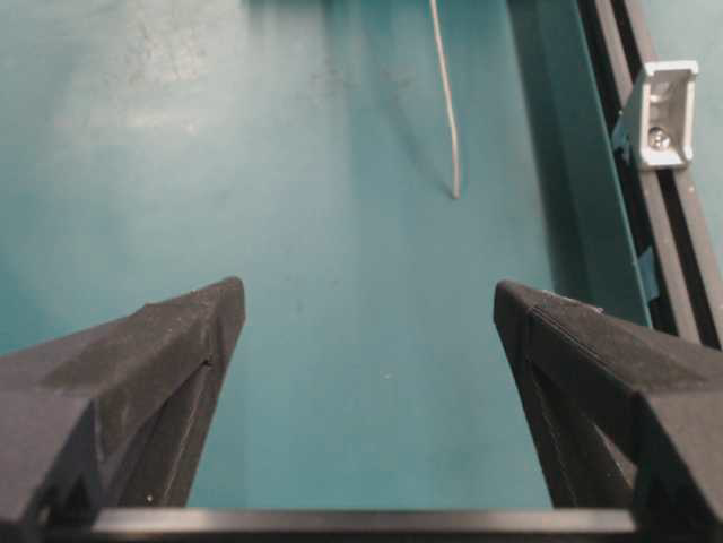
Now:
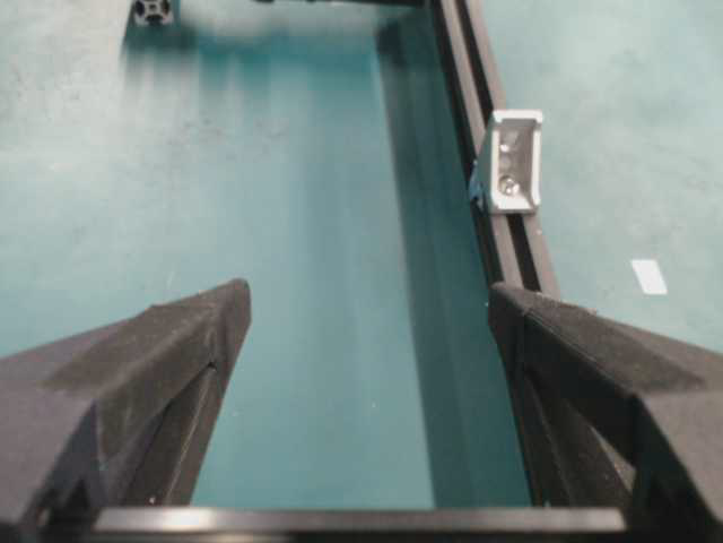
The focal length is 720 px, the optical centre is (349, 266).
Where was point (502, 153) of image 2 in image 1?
[651, 104]
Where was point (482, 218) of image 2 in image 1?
[629, 174]
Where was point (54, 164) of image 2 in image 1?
[189, 125]
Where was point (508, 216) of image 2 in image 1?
[658, 172]
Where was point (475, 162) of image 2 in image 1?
[620, 112]
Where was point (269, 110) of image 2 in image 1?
[394, 56]
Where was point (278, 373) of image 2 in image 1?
[420, 336]
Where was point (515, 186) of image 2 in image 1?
[666, 139]
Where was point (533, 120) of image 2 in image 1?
[688, 71]
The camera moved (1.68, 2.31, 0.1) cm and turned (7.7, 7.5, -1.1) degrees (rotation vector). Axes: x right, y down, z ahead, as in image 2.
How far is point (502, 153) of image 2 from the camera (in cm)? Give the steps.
Match in image 1: (651, 104)
Lens distortion: small
Corrected for the turn = (651, 104) rotated by (-7.7, -7.5, 1.1) degrees = (542, 213)
Disparity in y = 213 - 153 = 60 px
Pixels from centre = 213 - 266 = -53 px
Depth = (focal length * move down - pixels from centre * move ahead) / disparity = (720 * 2.31 - (-53) * 0.1) / 60 = (1663.2 - (-5.3)) / 60 = 1668.5 / 60 = 27.8 cm
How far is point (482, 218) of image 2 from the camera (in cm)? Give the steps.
Match in image 1: (629, 174)
Lens distortion: small
Corrected for the turn = (629, 174) rotated by (-7.7, -7.5, 1.1) degrees = (524, 277)
Disparity in y = 277 - 218 = 59 px
Pixels from centre = 277 - 266 = 11 px
Depth = (focal length * move down - pixels from centre * move ahead) / disparity = (720 * 2.31 - 11 * 0.1) / 59 = (1663.2 - 1.1) / 59 = 1662.1 / 59 = 28.2 cm
